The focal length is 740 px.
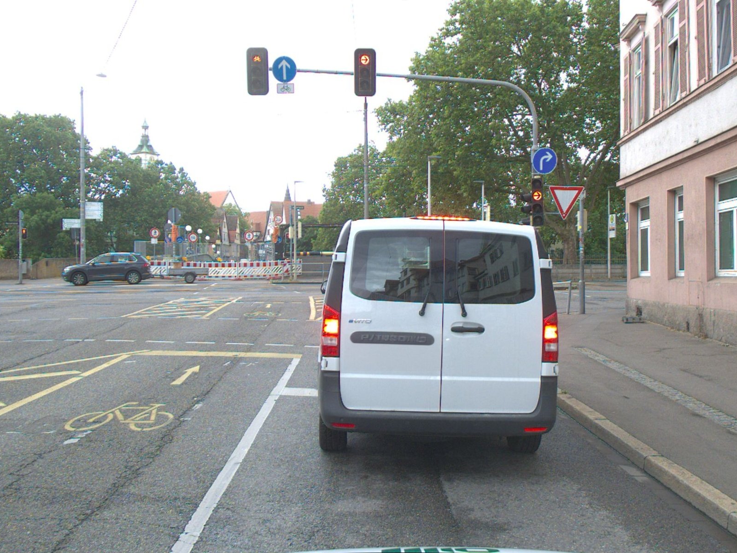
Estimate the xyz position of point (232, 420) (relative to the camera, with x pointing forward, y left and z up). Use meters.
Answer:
(7.39, 1.33, -1.34)

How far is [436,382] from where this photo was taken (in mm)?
5392

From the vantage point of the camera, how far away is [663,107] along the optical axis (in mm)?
16019

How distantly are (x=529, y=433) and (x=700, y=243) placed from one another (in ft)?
34.0

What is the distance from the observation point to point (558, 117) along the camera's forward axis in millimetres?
41565

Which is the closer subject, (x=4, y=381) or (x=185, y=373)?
(x=4, y=381)

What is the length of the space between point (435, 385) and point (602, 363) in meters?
6.45

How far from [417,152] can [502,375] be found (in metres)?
42.1

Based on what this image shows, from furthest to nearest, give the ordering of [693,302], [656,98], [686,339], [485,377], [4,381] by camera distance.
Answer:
[656,98]
[693,302]
[686,339]
[4,381]
[485,377]

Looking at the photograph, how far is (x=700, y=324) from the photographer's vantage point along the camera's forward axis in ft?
46.5

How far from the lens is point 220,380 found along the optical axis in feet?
31.7

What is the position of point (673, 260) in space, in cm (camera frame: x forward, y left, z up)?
(1594, -666, 33)

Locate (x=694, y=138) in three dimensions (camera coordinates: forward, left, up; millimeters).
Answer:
(14398, -6434, 2590)

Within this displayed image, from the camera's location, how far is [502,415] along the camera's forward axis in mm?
5443

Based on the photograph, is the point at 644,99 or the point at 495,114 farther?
the point at 495,114

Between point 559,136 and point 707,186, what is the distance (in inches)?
1225

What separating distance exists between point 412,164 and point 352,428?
44360 millimetres

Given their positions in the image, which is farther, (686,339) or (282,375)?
(686,339)

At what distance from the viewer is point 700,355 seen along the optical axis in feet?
38.6

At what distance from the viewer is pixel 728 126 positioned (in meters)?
12.8

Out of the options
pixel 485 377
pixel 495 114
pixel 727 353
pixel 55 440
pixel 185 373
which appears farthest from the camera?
pixel 495 114

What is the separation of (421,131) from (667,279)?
1266 inches

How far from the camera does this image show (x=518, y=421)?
533 centimetres
